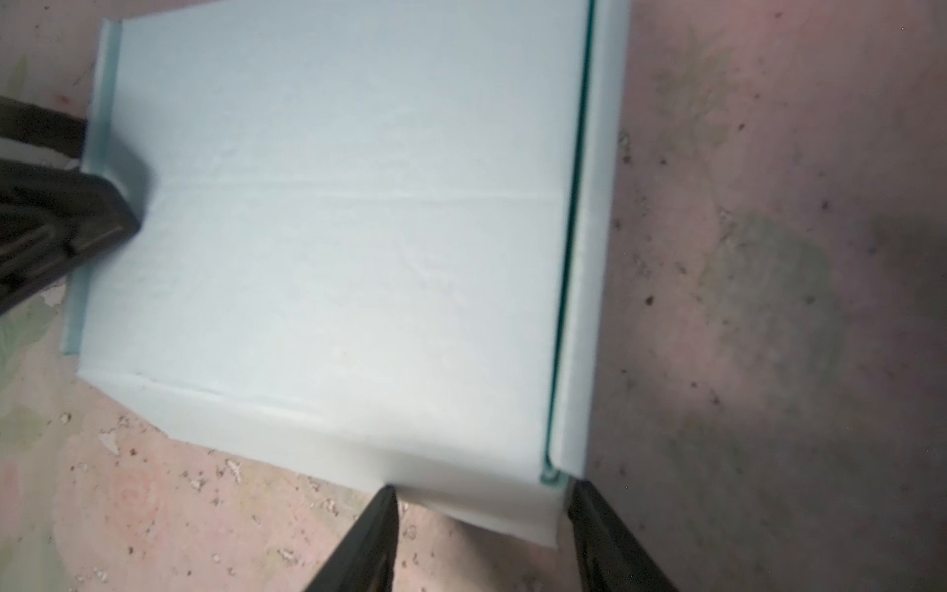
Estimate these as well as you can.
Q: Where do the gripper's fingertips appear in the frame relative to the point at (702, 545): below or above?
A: above
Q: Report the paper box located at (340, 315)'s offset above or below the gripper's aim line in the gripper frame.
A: 5.2 centimeters up
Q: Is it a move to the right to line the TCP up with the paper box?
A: no
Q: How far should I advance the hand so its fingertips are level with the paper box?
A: 0.7 centimeters
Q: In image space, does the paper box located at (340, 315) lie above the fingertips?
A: yes
